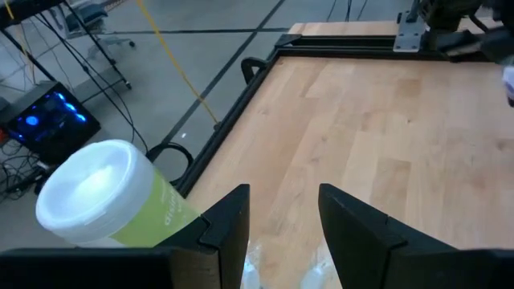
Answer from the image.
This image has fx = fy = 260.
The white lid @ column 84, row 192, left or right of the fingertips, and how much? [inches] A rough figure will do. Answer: left: 7
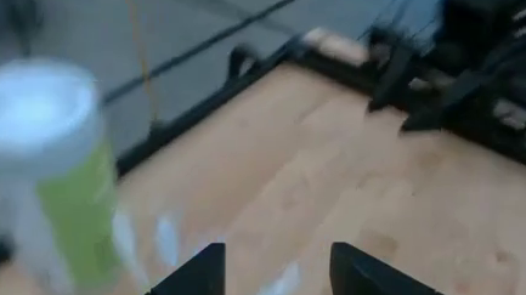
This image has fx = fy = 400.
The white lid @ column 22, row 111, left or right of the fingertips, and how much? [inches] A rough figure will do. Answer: left: 7
